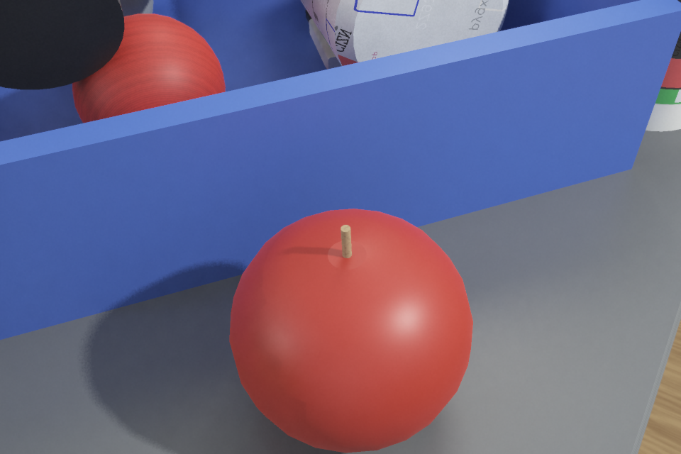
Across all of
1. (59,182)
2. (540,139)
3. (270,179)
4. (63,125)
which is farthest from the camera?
(63,125)

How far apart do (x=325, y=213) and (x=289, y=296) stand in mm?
32

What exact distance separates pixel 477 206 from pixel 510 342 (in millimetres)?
64

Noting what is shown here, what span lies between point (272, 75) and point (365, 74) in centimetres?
13.6

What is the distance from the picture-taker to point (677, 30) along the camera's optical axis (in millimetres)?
247

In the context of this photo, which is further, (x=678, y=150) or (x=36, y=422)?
(x=678, y=150)

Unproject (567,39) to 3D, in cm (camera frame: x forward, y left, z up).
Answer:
(23.4, -7.6, 6.3)

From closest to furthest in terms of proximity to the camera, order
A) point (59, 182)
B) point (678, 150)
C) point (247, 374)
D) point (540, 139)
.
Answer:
point (247, 374), point (59, 182), point (540, 139), point (678, 150)

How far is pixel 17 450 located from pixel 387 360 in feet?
0.423

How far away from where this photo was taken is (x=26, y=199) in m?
0.211

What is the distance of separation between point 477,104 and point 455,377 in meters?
0.100

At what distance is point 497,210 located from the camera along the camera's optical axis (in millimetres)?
283

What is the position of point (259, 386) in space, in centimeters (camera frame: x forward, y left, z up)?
(18.5, 2.2, -4.3)

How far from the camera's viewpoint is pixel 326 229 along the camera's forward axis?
192mm

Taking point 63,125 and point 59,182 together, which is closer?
point 59,182

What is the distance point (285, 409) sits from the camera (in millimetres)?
182

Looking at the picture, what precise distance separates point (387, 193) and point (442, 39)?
7.9 cm

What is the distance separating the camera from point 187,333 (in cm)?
24.8

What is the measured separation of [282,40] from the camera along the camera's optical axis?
1.217 ft

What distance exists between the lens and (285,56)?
0.361 meters

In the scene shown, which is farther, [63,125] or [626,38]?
[63,125]

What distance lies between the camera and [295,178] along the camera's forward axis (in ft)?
0.786

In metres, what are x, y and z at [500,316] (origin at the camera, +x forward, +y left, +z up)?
(0.247, -0.057, -0.032)
